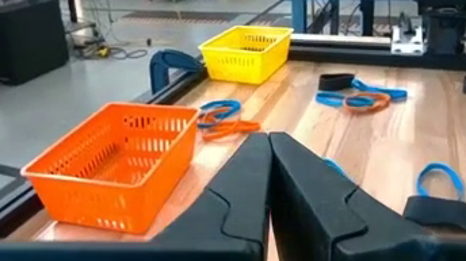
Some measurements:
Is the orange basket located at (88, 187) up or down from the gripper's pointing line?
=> down
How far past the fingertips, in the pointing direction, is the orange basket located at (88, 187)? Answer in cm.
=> about 20.9 centimetres
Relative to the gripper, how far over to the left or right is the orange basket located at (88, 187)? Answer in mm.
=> 128 millimetres left
